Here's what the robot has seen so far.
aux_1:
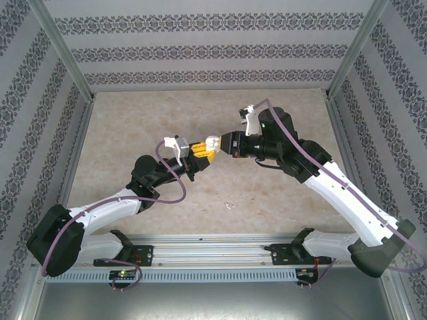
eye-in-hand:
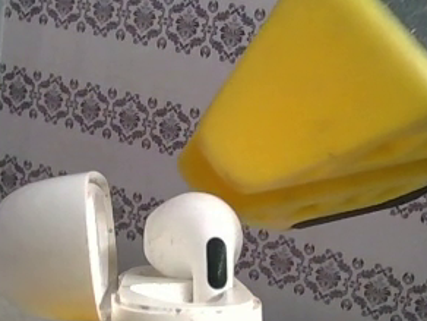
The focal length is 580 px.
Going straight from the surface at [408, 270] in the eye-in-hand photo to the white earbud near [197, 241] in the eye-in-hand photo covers 66.0 cm.
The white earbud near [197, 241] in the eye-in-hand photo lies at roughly 8.0 cm from the camera.
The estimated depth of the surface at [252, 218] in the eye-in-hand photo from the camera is 11.7 cm.
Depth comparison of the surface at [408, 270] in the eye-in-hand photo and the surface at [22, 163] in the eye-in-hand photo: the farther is the surface at [22, 163] in the eye-in-hand photo.
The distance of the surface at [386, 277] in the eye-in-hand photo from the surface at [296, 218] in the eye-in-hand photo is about 61.1 cm.
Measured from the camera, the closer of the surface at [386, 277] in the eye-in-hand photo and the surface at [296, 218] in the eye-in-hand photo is the surface at [296, 218] in the eye-in-hand photo.
